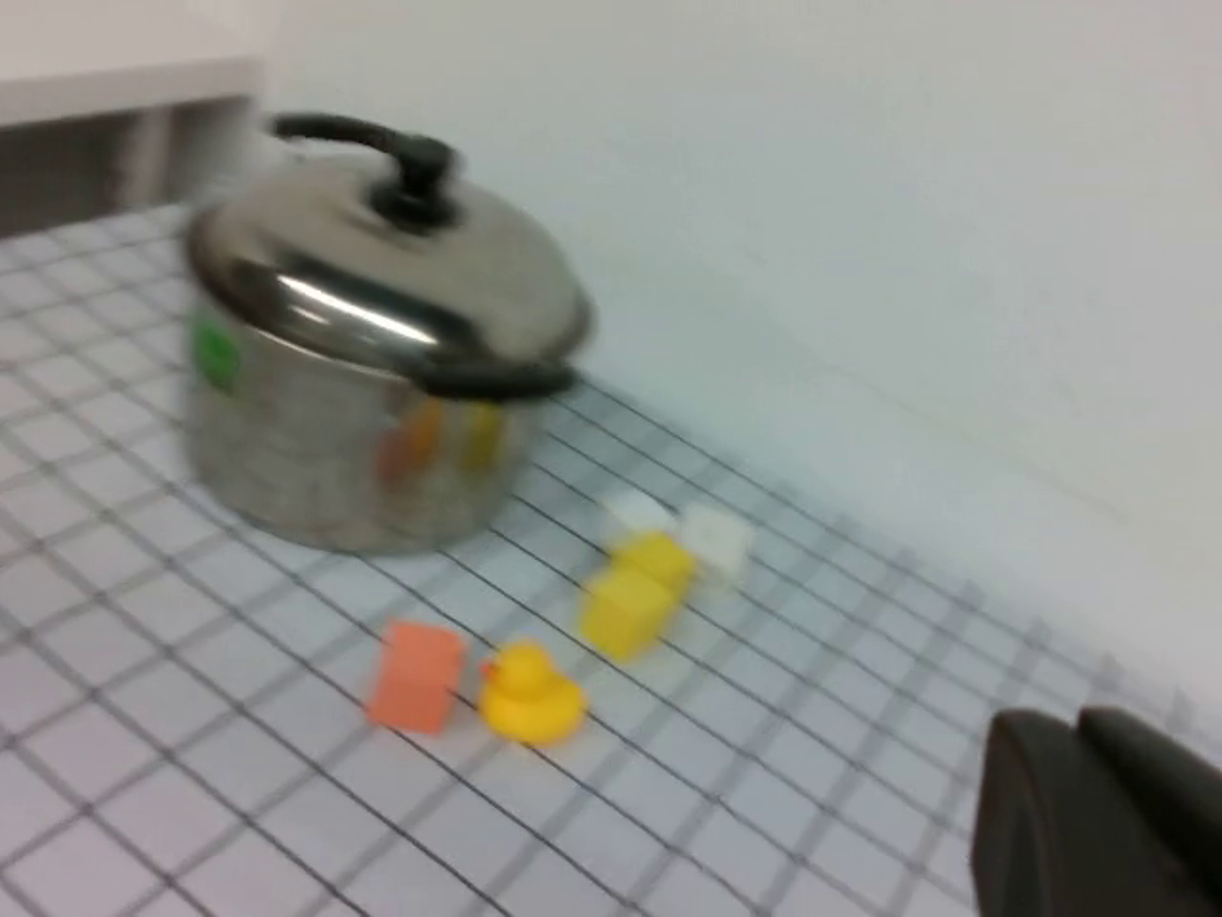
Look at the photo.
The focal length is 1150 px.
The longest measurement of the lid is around 0.20 m.
